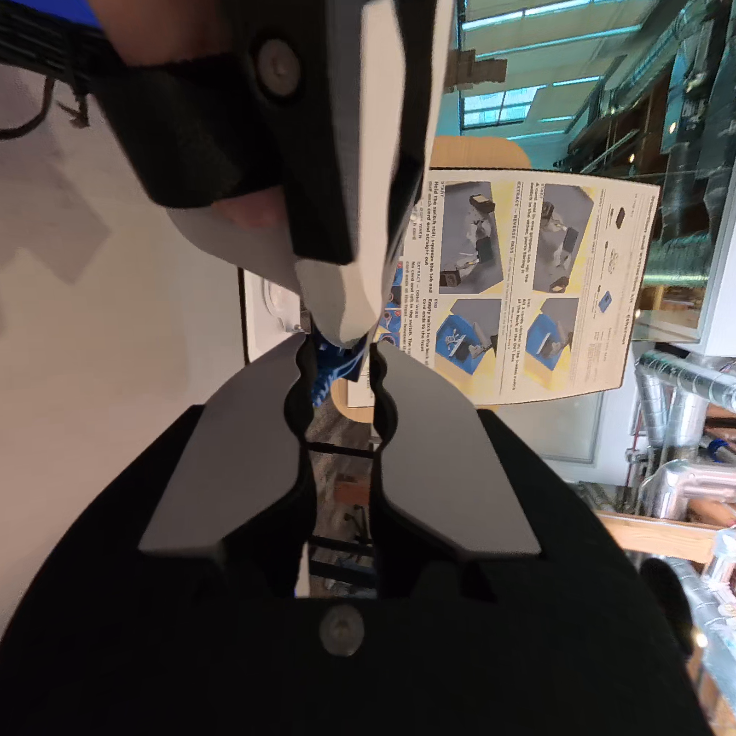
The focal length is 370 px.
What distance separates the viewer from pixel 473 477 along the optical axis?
7.7 centimetres

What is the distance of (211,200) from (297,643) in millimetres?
73

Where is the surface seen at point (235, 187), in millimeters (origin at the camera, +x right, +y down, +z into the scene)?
(-25, -34, 69)

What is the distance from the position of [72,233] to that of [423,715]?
0.342m

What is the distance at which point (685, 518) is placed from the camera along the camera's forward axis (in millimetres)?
3312

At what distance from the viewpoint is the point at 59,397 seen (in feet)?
0.843

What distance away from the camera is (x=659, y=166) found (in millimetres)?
4169

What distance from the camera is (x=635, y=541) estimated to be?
9.081ft

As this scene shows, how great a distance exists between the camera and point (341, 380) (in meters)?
0.473

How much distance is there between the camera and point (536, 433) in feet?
13.477

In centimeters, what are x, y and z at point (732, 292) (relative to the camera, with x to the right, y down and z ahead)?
(210.4, -43.9, 231.6)

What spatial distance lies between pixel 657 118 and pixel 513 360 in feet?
17.938

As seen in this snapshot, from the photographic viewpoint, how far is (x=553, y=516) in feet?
0.230

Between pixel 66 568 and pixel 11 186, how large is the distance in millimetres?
285

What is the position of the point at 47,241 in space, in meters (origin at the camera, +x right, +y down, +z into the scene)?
(-0.224, -0.087, 0.243)

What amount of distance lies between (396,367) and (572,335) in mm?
494

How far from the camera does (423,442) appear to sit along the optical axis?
8.4 centimetres

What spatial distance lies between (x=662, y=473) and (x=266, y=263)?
3.658 metres
